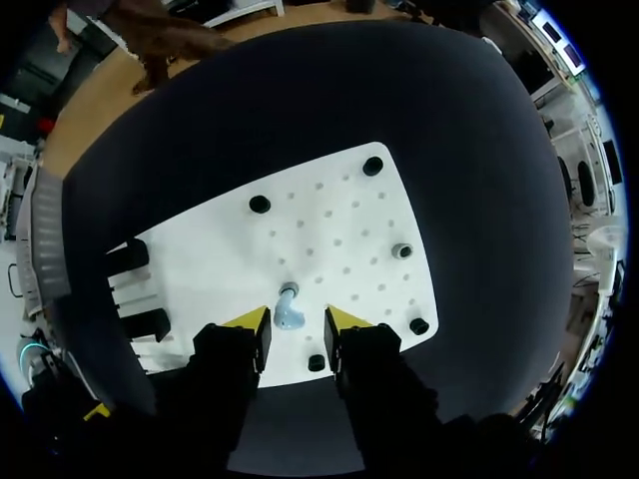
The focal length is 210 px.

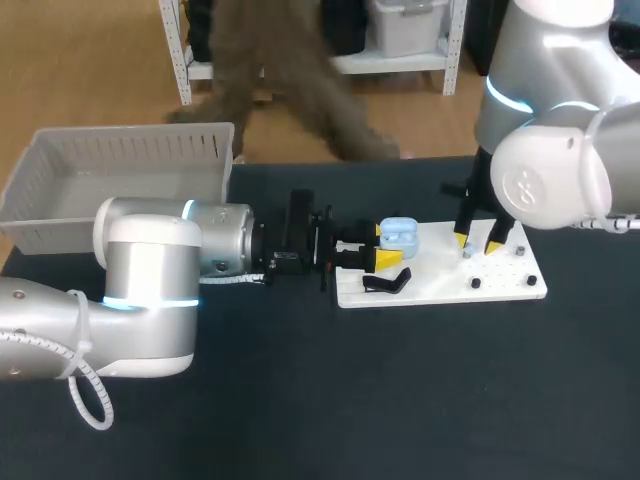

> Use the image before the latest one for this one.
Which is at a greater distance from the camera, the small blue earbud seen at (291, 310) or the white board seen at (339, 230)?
the white board
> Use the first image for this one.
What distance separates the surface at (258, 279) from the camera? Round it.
14 centimeters
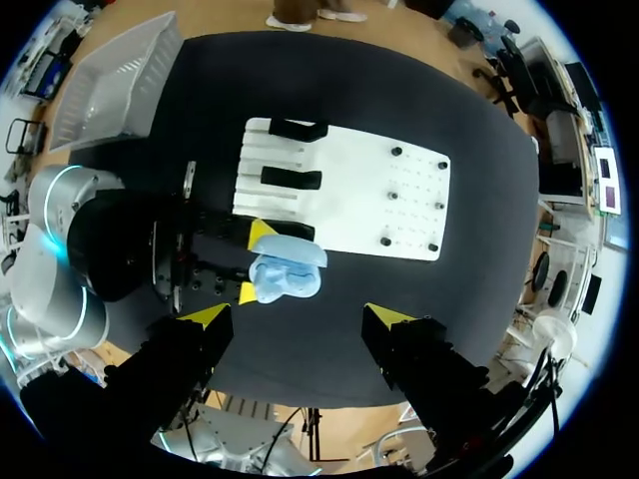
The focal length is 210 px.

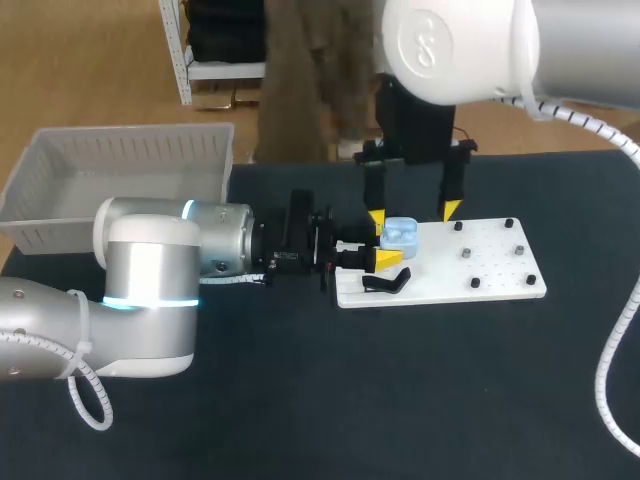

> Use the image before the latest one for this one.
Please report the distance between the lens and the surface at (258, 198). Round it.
26 centimeters
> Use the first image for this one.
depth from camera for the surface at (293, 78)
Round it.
15 centimeters
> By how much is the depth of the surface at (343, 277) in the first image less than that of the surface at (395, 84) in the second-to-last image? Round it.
10 centimeters
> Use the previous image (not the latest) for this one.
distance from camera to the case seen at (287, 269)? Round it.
14 centimeters
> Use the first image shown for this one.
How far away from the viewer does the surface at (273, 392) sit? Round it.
14 centimeters
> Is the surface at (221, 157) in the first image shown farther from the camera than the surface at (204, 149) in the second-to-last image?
no
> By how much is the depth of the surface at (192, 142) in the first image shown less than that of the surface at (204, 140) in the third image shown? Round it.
9 centimeters
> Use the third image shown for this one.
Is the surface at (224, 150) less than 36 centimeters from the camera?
yes
